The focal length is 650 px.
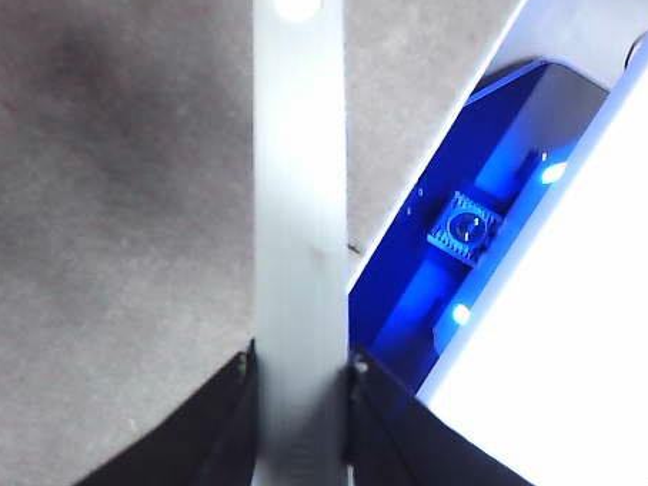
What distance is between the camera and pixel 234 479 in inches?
4.15

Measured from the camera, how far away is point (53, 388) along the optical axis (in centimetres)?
24.7

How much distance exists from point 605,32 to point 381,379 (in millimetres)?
1070

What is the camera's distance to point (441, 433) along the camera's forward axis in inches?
3.72

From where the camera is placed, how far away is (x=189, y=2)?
0.787ft

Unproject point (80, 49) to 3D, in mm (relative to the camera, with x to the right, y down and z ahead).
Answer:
(-91, -73, 240)

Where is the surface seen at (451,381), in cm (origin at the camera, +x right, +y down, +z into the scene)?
(4.8, 5.3, 24.9)

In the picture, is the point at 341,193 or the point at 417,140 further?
the point at 417,140

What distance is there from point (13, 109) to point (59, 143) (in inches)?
0.83

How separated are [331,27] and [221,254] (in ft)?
0.469

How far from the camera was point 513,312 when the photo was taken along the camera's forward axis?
9.77 inches

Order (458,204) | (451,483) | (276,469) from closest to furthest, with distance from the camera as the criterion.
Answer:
(451,483), (276,469), (458,204)

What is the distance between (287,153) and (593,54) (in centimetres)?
104.5

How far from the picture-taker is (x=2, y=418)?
0.811 ft

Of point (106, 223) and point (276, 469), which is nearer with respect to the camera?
point (276, 469)

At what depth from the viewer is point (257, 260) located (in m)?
0.116

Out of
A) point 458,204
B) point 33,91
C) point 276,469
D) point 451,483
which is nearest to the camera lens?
point 451,483

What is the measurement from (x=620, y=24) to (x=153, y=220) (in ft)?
3.281

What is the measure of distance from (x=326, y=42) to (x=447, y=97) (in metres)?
0.138

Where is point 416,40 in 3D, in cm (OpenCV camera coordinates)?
(3.4, -7.6, 24.3)

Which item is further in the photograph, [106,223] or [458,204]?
[458,204]

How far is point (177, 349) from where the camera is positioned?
247 millimetres

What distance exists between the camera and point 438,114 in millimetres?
245
